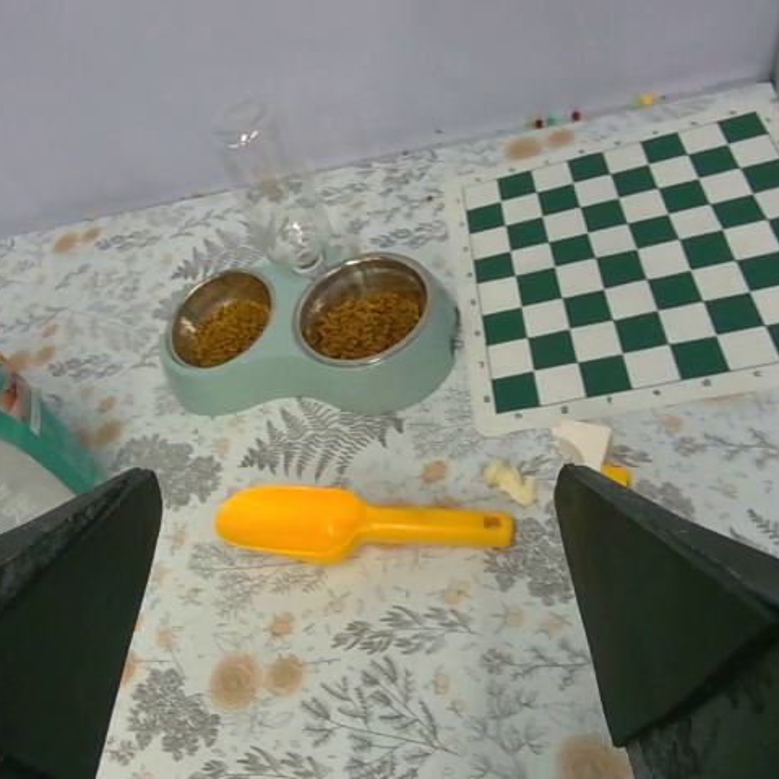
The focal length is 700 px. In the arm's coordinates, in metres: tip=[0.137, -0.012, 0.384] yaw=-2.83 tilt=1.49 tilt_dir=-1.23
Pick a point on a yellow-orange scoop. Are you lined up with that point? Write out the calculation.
Yellow-orange scoop: pixel (309, 523)
Going straight down, the gripper lands at: (543, 750)
Error right in the picture ≈ -0.149 m
Error up in the picture ≈ 0.159 m
Picture right, in the arm's axes = (cos(yaw), sin(yaw)) = (cos(-2.83), sin(-2.83)) = (-0.952, -0.307)
Picture up, in the arm's axes = (-sin(yaw), cos(yaw)) = (0.307, -0.952)
Move = error right × picture right + error up × picture up = -0.149 × (-0.952, -0.307) + 0.159 × (0.307, -0.952) = (0.191, -0.106) m
Target = tip + move = (0.137, -0.012) + (0.191, -0.106) = (0.328, -0.118) m
Length of the move = √(0.191² + (-0.106)²) = 0.218 m
Lined up (within 0.02 m)? 0.218 ≥ 0.02, so no
